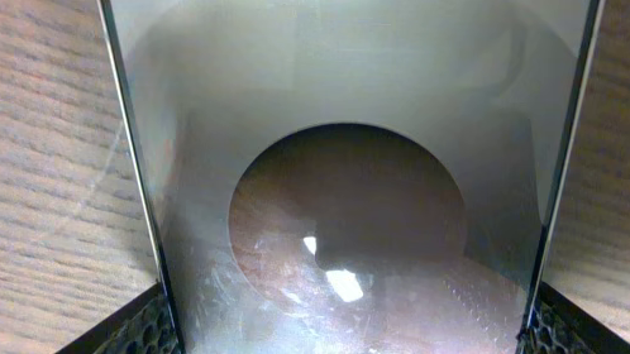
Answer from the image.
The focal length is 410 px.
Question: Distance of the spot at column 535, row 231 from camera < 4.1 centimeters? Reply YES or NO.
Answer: NO

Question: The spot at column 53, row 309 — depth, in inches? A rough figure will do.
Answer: 4 inches

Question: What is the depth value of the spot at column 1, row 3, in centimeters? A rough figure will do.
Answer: 7 centimeters

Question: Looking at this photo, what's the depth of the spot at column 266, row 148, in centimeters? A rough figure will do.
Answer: 8 centimeters

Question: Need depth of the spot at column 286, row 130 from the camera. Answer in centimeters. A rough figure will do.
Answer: 7 centimeters

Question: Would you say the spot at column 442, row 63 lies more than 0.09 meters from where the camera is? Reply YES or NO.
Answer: NO

